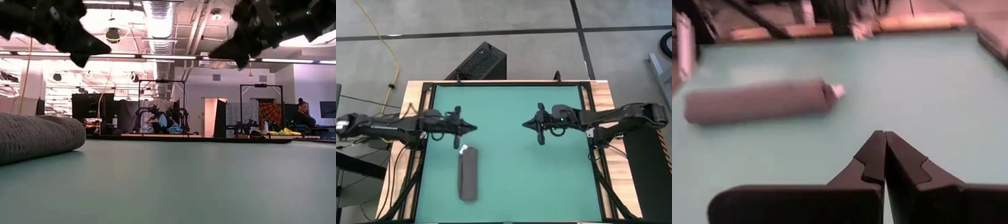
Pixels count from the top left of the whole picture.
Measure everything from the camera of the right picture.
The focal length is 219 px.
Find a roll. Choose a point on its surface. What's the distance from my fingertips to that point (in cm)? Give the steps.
Where the fingertips would meet: pixel (881, 140), depth ~ 10.9 cm
Roll: pixel (755, 100), depth ~ 42.7 cm
Forward = object depth - fingertip depth = 42.7 - 10.9 = 31.8 cm
Right of the fingertips ~ -21.7 cm
Down from the fingertips ~ -2.4 cm
Distance = sqrt(forward**2 + right**2 + down**2) = sqrt(31.8**2 + (-21.7)**2 + (-2.4)**2) = 38.6 cm
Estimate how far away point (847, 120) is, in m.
0.434
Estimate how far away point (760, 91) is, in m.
0.437
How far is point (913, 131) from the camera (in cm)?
40.4
